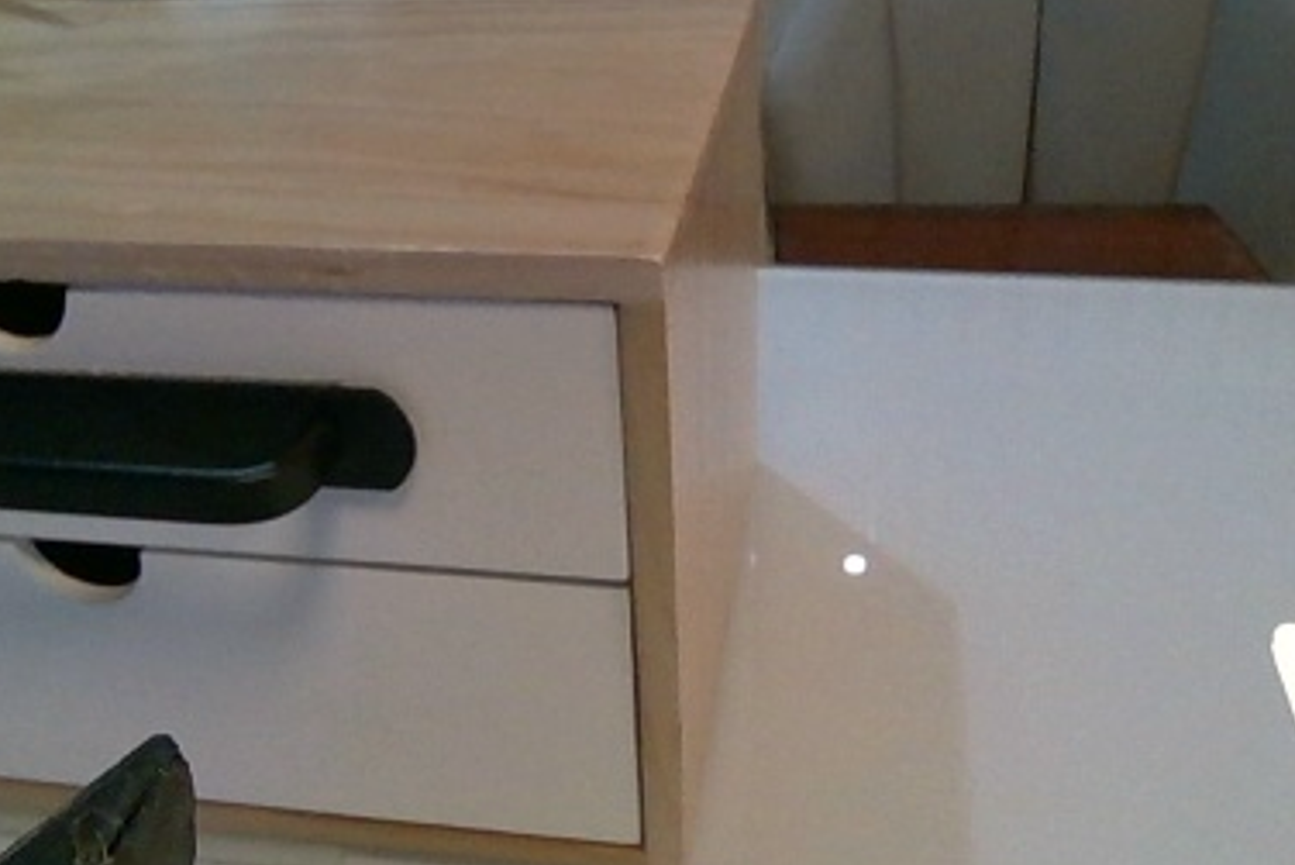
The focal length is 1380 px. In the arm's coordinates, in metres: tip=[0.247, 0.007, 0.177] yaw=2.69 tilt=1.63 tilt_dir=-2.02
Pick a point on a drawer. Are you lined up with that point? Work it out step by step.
Drawer: pixel (470, 380)
Where the gripper would land if lowered straight down: below the picture
Error right in the picture ≈ -0.054 m
Error up in the picture ≈ 0.234 m
Picture right, in the arm's axes = (cos(yaw), sin(yaw)) = (cos(2.69), sin(2.69)) = (-0.900, 0.436)
Picture up, in the arm's axes = (-sin(yaw), cos(yaw)) = (-0.436, -0.900)
Move = error right × picture right + error up × picture up = -0.054 × (-0.900, 0.436) + 0.234 × (-0.436, -0.900) = (-0.053, -0.234) m
New position = tip + move = (0.247, 0.007) + (-0.053, -0.234) = (0.194, -0.227) m
Length of the move = √((-0.053)² + (-0.234)²) = 0.240 m
Lined up (within 0.02 m)? 0.240 ≥ 0.02, so no
